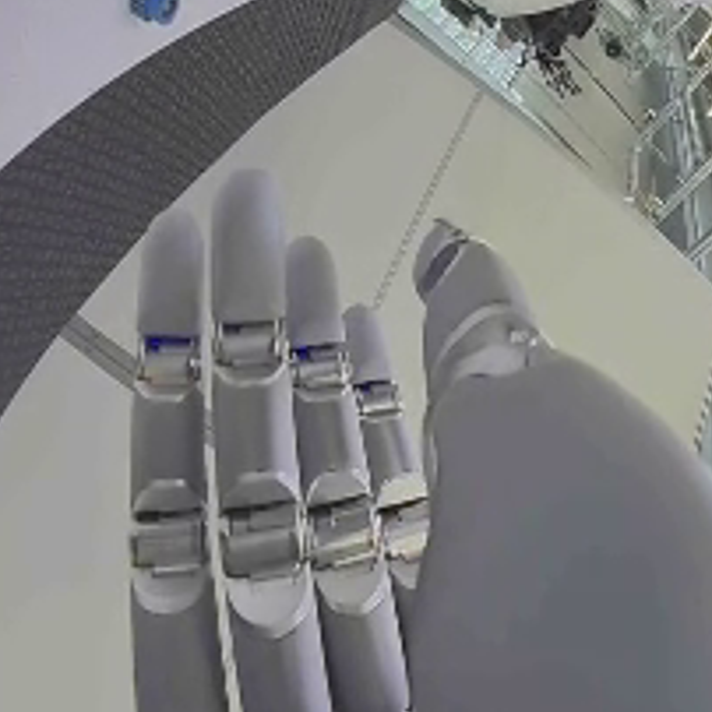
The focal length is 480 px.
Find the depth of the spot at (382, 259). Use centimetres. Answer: I'd estimate 111.5 centimetres.
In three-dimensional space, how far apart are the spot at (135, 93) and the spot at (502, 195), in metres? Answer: 1.002 metres
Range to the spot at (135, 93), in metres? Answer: Close to 0.252 metres.
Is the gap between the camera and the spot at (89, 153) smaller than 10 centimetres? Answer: no
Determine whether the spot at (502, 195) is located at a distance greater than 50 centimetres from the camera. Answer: yes
